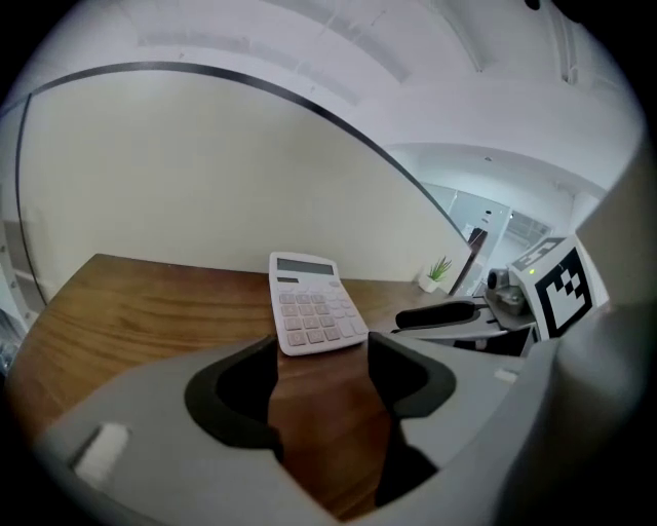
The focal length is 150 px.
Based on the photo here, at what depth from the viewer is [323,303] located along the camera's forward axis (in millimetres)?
201

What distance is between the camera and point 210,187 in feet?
0.51

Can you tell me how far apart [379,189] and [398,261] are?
21.9 centimetres

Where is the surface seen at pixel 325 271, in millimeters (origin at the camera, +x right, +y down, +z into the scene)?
(-1, 16, 252)

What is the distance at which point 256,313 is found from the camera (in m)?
0.17

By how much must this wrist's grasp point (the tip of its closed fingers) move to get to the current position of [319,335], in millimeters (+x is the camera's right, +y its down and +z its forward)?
(-15, 28, 51)

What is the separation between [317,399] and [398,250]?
14.63 inches

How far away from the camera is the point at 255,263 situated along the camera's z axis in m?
0.23

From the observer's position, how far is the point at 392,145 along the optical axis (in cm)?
225.4

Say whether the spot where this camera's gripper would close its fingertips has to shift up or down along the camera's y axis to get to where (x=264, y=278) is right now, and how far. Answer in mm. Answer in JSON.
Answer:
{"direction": "up", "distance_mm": 27}

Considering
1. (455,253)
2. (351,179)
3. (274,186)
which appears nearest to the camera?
(274,186)

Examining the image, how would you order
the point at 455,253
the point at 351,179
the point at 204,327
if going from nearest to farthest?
1. the point at 204,327
2. the point at 351,179
3. the point at 455,253

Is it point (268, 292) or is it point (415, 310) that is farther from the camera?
point (268, 292)

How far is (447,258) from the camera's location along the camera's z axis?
0.60 metres

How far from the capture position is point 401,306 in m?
0.32

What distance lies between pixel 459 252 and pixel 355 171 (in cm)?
78.3

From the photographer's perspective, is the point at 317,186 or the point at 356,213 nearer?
the point at 317,186

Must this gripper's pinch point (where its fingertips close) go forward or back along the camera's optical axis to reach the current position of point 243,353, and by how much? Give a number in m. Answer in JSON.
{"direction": "back", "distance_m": 0.049}

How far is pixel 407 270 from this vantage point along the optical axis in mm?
454

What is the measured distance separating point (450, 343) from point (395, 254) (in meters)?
0.31

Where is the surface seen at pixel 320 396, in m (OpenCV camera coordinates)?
(-0.005, 0.118, 0.111)

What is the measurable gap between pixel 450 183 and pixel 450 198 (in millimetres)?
329

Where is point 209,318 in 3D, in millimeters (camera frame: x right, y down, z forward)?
(-121, 60, 134)

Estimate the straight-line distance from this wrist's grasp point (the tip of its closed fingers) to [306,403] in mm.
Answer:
69

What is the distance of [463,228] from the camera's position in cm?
253.0

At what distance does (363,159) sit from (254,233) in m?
0.21
